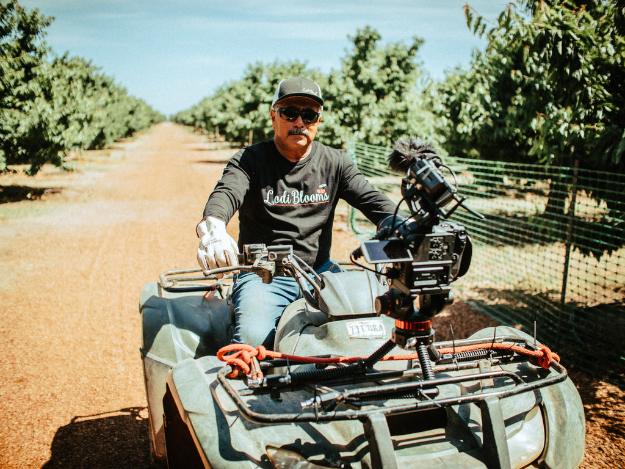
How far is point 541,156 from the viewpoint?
632 centimetres

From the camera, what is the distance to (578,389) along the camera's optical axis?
12.4 ft

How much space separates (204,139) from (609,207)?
61595 mm

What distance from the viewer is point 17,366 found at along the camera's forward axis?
425cm

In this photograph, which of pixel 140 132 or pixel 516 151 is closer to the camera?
pixel 516 151

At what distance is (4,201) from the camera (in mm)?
13375

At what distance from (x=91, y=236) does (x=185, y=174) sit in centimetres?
1105

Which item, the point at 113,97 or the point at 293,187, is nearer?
the point at 293,187

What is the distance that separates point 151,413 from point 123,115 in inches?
1773

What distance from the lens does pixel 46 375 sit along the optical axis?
4.11m

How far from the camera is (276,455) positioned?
4.87ft

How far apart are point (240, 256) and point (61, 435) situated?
2296mm

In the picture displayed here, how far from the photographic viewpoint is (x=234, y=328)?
268cm

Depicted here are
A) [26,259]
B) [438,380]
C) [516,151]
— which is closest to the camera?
[438,380]

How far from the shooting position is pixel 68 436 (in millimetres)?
3242

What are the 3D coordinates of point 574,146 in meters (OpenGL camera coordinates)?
(2.77, 0.93, -4.75)

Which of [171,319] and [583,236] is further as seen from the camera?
[583,236]

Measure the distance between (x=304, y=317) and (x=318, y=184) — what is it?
1162 millimetres

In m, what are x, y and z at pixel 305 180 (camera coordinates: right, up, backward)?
(-0.05, 0.37, -3.09)

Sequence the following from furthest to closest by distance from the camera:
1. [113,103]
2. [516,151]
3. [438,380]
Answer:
[113,103] > [516,151] > [438,380]

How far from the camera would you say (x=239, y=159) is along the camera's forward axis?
2973 mm

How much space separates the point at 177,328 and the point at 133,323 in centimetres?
291

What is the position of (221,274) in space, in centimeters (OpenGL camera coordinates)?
(-47, -21, -233)
